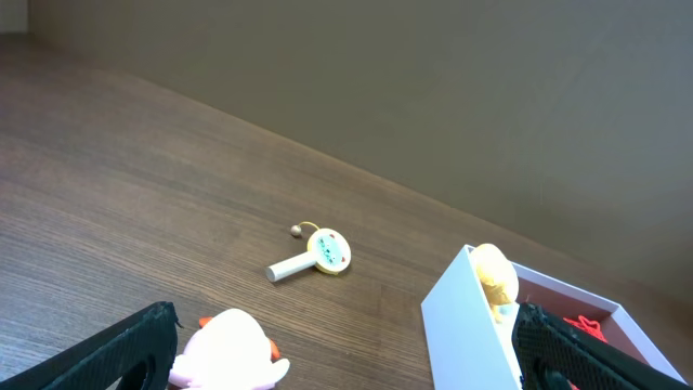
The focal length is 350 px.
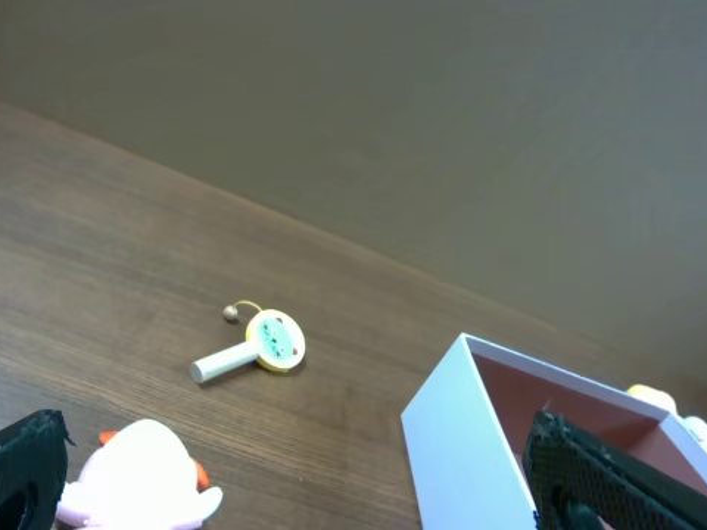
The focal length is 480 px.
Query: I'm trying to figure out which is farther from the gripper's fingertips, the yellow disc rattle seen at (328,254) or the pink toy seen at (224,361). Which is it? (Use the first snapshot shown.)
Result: yellow disc rattle
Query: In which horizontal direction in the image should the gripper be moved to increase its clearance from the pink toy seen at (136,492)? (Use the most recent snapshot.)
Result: right
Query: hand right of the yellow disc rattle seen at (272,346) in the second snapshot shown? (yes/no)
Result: yes
